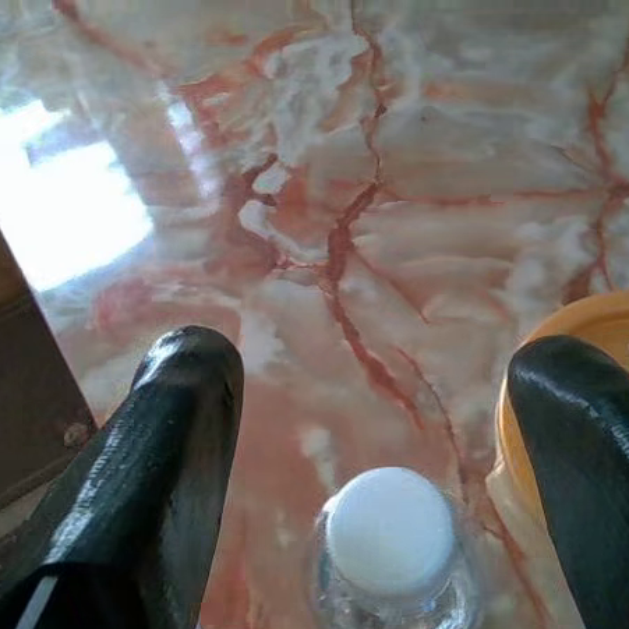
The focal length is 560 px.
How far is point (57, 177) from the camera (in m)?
0.400
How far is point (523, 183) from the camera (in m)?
0.354
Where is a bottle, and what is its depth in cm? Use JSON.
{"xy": [395, 579], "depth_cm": 10.9}
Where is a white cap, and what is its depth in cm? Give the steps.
Position in the image: (388, 530)
Edges: (344, 486), (434, 576)
Size in the image = √((434 − 344)² + (576 − 486)²) = 127 px
True size ≈ 2.5 cm
Distance from the camera = focal length × true size ÷ size in the image = 560 × 2.5 ÷ 127 = 11.0 cm
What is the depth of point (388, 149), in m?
0.381
